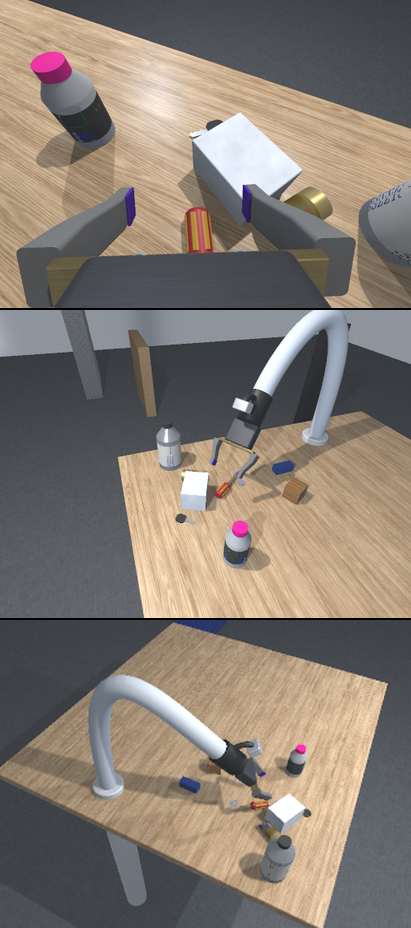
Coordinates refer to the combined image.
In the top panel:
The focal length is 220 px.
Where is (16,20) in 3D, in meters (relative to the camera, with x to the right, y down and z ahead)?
(-0.382, -0.269, 0.421)

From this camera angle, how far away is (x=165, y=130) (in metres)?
0.29

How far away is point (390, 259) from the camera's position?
212 millimetres

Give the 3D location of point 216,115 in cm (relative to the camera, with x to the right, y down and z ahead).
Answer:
(1.4, -5.4, 30.4)

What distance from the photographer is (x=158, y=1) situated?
210.5cm

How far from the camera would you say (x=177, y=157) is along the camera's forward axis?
10.51 inches

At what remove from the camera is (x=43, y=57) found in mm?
194

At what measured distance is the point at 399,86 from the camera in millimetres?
1535

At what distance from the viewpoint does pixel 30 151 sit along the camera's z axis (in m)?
0.27

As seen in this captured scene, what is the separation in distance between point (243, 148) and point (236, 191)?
0.144 ft

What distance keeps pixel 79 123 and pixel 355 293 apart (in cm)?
31.2

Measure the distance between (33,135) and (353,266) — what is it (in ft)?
1.29

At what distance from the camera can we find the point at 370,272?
8.26 inches

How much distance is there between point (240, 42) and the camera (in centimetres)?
177.3

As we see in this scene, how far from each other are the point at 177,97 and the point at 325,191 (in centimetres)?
22.6

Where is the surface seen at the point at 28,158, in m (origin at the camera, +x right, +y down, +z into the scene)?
(-0.221, 0.006, 0.261)

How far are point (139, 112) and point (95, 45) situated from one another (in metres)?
0.19
